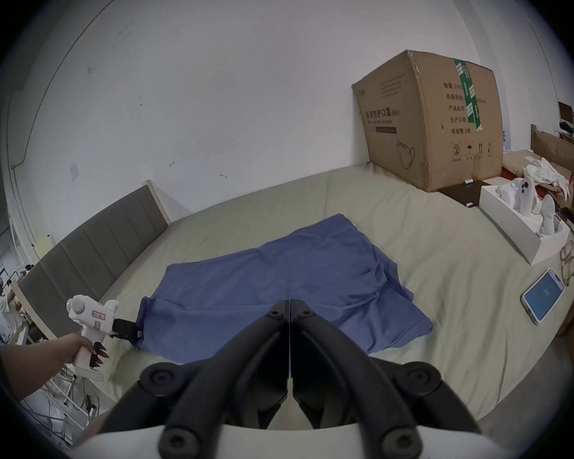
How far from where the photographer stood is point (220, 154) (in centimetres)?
104.3

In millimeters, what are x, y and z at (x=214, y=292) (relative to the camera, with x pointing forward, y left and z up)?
(409, 174, -153)

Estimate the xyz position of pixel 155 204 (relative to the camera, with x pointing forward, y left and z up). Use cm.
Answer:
(113.8, 97.2, 18.1)

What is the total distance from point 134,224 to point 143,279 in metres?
0.55

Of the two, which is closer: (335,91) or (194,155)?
(335,91)

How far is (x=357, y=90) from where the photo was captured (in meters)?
0.79

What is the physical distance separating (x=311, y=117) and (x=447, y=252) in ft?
3.17

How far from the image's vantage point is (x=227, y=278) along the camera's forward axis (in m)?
0.45

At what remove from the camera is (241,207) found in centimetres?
93.6

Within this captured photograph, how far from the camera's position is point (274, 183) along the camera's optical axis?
1.13 m

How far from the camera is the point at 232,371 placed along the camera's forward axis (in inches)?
1.94

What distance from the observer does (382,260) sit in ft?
1.08

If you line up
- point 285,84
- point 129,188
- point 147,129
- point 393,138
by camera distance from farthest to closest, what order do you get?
1. point 129,188
2. point 147,129
3. point 285,84
4. point 393,138

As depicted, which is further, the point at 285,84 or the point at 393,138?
the point at 285,84

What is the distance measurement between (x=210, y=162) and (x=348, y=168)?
857mm

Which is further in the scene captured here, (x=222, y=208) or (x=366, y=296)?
(x=222, y=208)

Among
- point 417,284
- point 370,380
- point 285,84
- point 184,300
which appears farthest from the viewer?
point 285,84

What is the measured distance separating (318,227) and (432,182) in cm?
45.2

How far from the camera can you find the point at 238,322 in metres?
0.31

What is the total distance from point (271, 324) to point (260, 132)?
1099mm

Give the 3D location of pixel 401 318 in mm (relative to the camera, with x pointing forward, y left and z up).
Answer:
(221, -170, -133)

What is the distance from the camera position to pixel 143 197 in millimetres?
1022

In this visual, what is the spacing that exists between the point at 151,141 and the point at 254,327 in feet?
4.80
